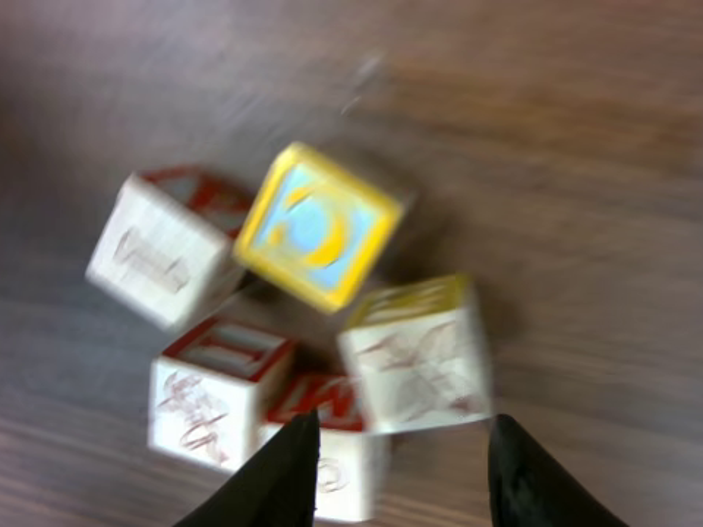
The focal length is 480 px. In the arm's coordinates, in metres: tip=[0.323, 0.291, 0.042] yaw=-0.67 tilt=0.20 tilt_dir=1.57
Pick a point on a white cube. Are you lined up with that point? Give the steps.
White cube: at (221, 368)
Spot straight below the gripper: (414, 385)
Gap right in the image ≈ -0.052 m
Gap up in the image ≈ -0.003 m
Image right, in the arm's axes = (cos(yaw), sin(yaw)) = (cos(-0.67), sin(-0.67)) = (0.784, -0.621)
Image up, in the arm's axes = (-sin(yaw), cos(yaw)) = (0.621, 0.784)
Move = gap right × image right + gap up × image up = -0.052 × (0.784, -0.621) + (-0.003) × (0.621, 0.784) = (-0.043, 0.030) m
Target = tip + move = (0.323, 0.291) + (-0.043, 0.030) = (0.280, 0.321) m
Length of the move = √((-0.043)² + 0.030²) = 0.052 m
Lined up (within 0.02 m)? 0.052 ≥ 0.02, so no
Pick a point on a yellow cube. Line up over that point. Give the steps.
Yellow cube: at (322, 221)
Spot straight below the gripper: (414, 385)
Gap right in the image ≈ -0.020 m
Gap up in the image ≈ 0.039 m
Image right, in the arm's axes = (cos(yaw), sin(yaw)) = (cos(-0.67), sin(-0.67)) = (0.784, -0.621)
Image up, in the arm's axes = (-sin(yaw), cos(yaw)) = (0.621, 0.784)
Move = gap right × image right + gap up × image up = -0.020 × (0.784, -0.621) + 0.039 × (0.621, 0.784) = (0.009, 0.043) m
Target = tip + move = (0.323, 0.291) + (0.009, 0.043) = (0.332, 0.334) m
Length of the move = √(0.009² + 0.043²) = 0.044 m
Already lined up (within 0.02 m)? 0.044 ≥ 0.02, so no
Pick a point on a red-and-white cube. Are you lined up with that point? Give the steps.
Red-and-white cube: at (355, 448)
Spot straight below the gripper: (414, 385)
Gap right in the image ≈ -0.014 m
Gap up in the image ≈ -0.020 m
Image right, in the arm's axes = (cos(yaw), sin(yaw)) = (cos(-0.67), sin(-0.67)) = (0.784, -0.621)
Image up, in the arm's axes = (-sin(yaw), cos(yaw)) = (0.621, 0.784)
Move = gap right × image right + gap up × image up = -0.014 × (0.784, -0.621) + (-0.020) × (0.621, 0.784) = (-0.023, -0.007) m
Target = tip + move = (0.323, 0.291) + (-0.023, -0.007) = (0.300, 0.284) m
Length of the move = √((-0.023)² + (-0.007)²) = 0.024 m
Lined up (within 0.02 m)? 0.024 ≥ 0.02, so no
